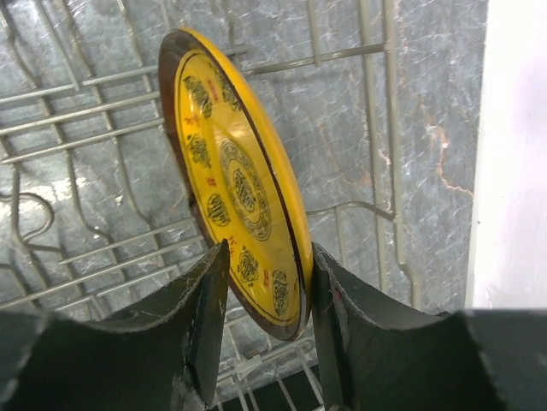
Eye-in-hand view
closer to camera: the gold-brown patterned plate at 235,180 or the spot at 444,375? The spot at 444,375.
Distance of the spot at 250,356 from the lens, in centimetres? 30.7 cm.
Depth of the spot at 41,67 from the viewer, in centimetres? 18.5 cm.
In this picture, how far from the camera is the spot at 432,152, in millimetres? 312 mm.
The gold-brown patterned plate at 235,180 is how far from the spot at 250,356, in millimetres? 200 mm.
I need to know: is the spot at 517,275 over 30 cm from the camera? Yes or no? Yes.
